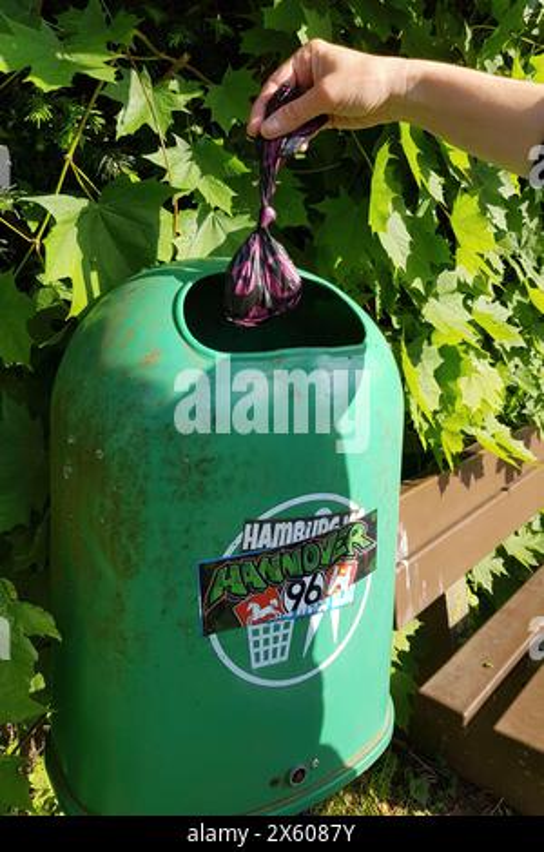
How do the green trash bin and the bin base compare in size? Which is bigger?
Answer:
The green trash bin.
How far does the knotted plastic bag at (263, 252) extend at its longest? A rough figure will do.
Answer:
28 centimetres.
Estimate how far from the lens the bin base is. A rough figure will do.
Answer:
166 centimetres.
